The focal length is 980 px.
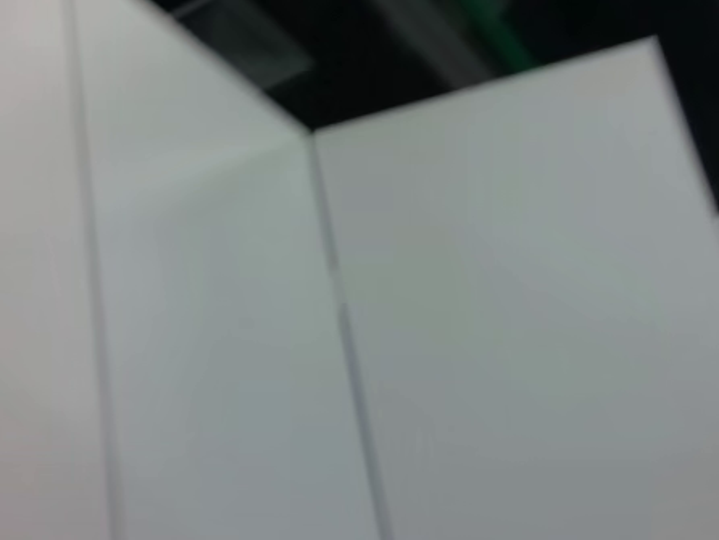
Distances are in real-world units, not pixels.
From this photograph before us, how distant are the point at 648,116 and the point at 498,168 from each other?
156mm

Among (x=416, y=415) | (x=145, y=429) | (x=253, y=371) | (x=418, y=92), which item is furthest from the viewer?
(x=418, y=92)

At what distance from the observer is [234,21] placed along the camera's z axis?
3.065 meters

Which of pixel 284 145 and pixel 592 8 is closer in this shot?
pixel 284 145

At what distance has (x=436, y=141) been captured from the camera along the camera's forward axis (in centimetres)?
106.4

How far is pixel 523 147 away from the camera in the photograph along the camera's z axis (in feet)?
3.398

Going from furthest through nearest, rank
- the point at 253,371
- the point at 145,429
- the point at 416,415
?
1. the point at 416,415
2. the point at 253,371
3. the point at 145,429

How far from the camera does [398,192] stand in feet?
3.450

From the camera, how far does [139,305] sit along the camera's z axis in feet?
2.236

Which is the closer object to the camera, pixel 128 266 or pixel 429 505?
pixel 128 266

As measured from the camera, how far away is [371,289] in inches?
40.06

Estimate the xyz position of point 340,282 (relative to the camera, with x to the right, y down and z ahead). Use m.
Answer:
(-0.019, 0.013, 1.014)

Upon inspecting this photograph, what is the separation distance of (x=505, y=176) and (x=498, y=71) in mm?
2468

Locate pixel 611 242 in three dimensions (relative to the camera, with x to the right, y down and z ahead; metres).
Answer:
(0.247, -0.027, 0.975)

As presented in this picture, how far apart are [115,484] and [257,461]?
0.172 metres

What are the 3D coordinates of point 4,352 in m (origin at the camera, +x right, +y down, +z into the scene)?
(-0.200, 0.046, 0.549)

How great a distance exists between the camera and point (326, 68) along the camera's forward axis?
3350mm

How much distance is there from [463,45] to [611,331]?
7.984ft

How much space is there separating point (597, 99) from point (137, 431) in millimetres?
626

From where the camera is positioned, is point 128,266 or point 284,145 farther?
point 284,145

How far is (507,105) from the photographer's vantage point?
41.74 inches

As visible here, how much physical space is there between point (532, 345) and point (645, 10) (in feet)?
9.783

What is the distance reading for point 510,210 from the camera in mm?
1013
